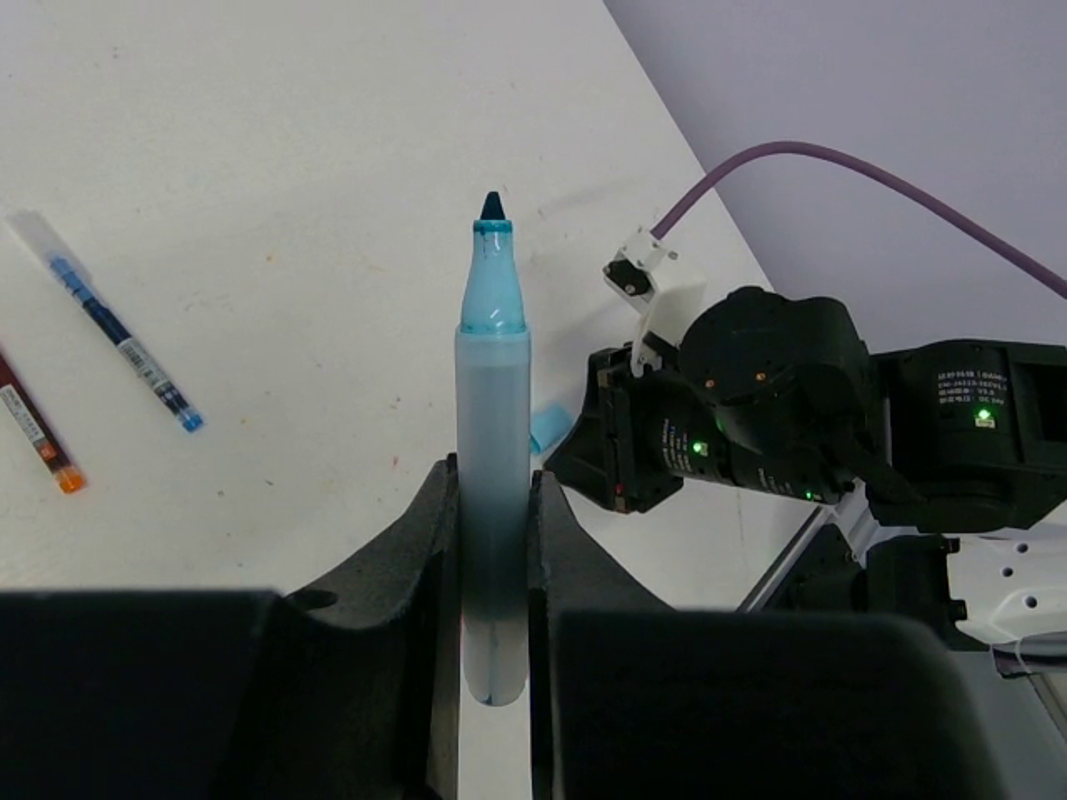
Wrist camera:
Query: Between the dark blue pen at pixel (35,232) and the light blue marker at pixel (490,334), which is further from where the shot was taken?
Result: dark blue pen
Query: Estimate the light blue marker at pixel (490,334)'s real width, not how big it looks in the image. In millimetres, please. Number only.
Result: 13
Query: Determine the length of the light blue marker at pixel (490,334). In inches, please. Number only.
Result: 4
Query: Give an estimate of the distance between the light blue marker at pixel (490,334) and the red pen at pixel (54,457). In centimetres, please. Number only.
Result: 30
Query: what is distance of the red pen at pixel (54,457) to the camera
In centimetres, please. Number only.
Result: 31
